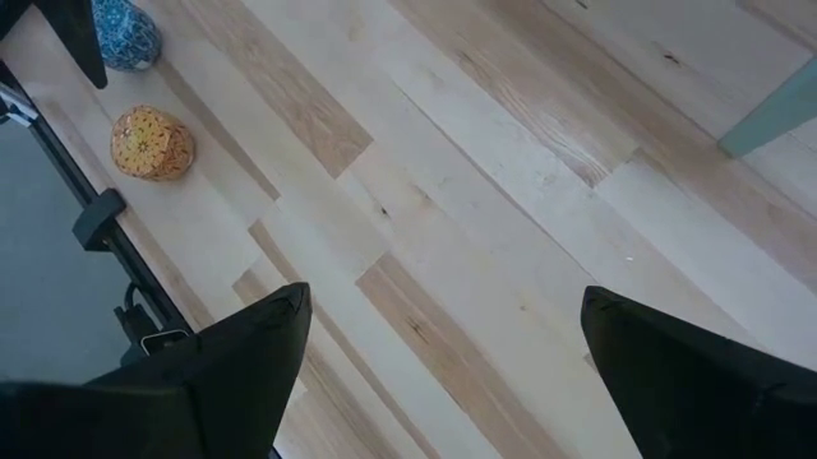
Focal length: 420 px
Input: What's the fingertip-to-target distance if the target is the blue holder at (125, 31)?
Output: I'd put it at 42.0 centimetres.
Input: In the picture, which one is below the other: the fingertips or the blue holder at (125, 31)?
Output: The fingertips appear below the blue holder at (125, 31) in the picture.
